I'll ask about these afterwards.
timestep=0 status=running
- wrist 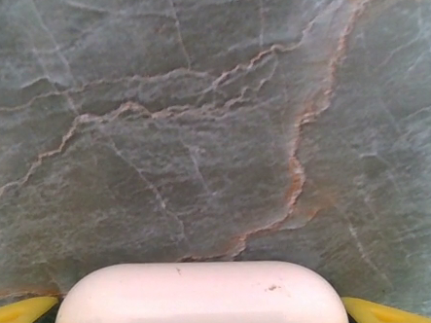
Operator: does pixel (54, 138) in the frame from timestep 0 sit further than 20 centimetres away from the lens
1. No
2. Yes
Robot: 1
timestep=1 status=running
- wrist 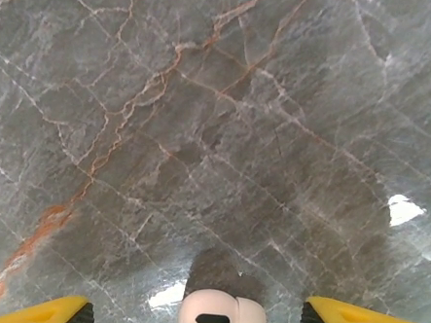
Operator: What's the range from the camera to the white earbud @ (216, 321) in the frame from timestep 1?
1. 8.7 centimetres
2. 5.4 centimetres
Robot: 1
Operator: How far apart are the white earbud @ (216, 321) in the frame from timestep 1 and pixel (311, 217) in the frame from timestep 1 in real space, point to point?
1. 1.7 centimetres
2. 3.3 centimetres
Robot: 2
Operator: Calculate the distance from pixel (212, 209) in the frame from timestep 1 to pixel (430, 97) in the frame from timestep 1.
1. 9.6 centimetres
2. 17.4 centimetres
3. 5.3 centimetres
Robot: 3
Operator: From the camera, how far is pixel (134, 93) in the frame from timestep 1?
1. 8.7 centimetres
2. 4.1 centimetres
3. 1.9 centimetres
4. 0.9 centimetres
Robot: 1
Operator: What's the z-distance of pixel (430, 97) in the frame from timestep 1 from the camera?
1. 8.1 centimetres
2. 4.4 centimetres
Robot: 1
